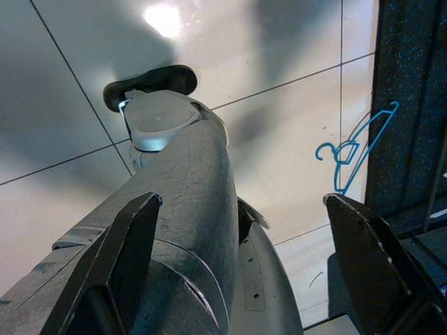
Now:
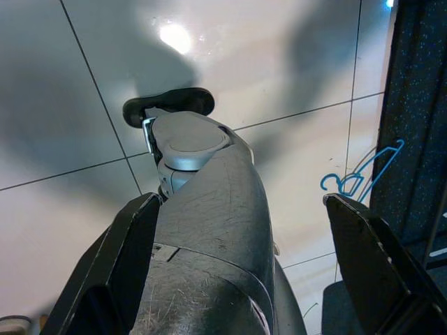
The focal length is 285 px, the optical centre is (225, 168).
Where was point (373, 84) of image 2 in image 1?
[362, 45]
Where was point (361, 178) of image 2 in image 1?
[357, 145]
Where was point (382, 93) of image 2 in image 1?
[373, 53]
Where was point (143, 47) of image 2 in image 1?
[115, 26]
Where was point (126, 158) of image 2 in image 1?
[113, 144]
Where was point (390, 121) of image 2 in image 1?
[383, 83]
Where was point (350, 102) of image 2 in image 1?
[340, 66]
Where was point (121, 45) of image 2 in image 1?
[92, 26]
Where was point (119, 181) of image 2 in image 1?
[110, 168]
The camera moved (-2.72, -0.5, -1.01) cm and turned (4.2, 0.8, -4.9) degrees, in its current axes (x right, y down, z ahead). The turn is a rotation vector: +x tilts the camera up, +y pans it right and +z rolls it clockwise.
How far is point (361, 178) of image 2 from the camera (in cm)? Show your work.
Match in image 1: (357, 145)
Lens distortion: small
With the camera's turn undone = (357, 145) rotated by (-4.2, -0.8, 4.9) degrees = (353, 177)
Shift in x = 353 - 361 = -8 px, too small to triangulate
Depth by eye ≈ 75.8 cm
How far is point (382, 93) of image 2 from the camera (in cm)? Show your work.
Match in image 1: (373, 53)
Lens distortion: small
With the camera's turn undone = (373, 53) rotated by (-4.2, -0.8, 4.9) degrees = (373, 90)
Shift in x = 373 - 382 = -9 px, too small to triangulate
Depth by eye ≈ 64.0 cm
